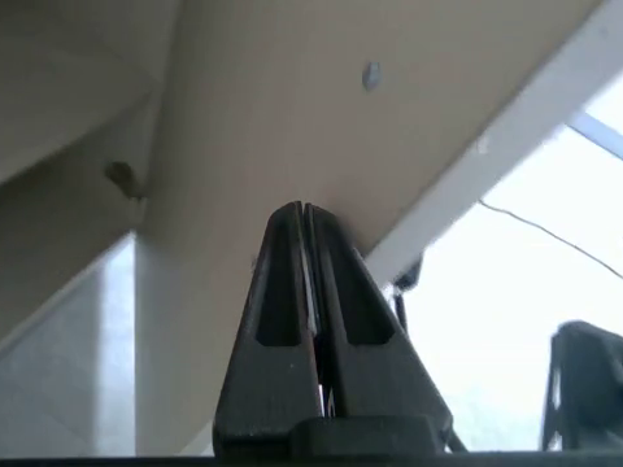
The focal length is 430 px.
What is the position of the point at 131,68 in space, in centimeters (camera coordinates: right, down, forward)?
(-21.5, -19.8, 48.6)

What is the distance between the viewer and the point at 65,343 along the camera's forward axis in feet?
2.087

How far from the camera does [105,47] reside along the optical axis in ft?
1.581

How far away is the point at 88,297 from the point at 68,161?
23.7cm

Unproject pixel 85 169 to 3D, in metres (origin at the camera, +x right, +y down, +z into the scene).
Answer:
(-0.345, -0.098, 0.609)

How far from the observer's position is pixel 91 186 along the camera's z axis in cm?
62.9

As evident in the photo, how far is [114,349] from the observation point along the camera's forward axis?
673 millimetres

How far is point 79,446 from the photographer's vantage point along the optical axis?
0.568 meters

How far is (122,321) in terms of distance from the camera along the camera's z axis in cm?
70.1

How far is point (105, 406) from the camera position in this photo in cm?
61.9

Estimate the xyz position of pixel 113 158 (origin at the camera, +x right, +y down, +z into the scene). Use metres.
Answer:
(-0.284, -0.107, 0.578)

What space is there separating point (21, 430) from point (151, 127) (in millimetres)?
458

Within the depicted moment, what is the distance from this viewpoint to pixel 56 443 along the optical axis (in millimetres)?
556

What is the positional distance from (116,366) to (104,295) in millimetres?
128

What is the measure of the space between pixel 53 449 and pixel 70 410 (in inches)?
2.14

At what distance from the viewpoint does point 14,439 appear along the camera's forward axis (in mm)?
535
